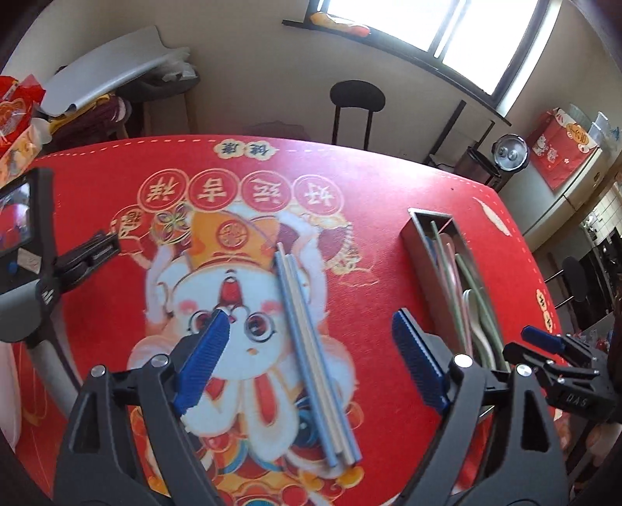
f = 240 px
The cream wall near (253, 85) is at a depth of 85.8 centimeters.
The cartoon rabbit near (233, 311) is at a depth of 21.8 centimeters.
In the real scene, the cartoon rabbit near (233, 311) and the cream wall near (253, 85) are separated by 103.0 centimeters, point to point.
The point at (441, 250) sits 29.5 centimeters from the camera.
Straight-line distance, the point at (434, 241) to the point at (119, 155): 53.0 centimeters.
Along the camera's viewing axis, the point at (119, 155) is 29.0 centimeters out.
